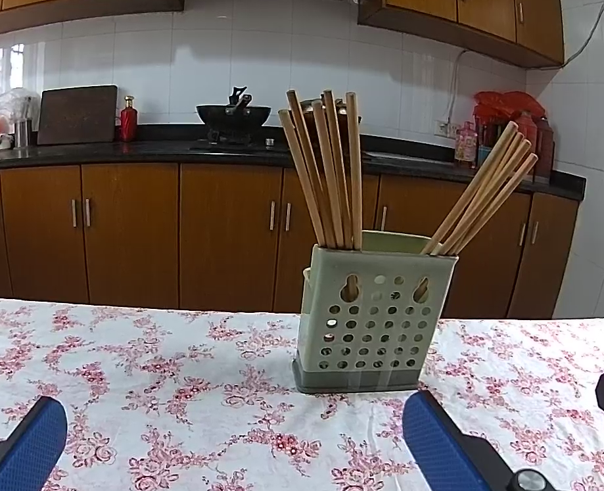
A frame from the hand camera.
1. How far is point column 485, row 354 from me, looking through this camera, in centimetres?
46.2 cm
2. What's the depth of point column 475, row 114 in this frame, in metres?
2.014 m
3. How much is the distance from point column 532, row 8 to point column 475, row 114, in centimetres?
71.9 cm
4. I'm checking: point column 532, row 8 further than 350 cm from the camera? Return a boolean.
false
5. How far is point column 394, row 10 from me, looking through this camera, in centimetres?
155.7 cm
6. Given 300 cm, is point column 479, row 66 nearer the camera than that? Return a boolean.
true
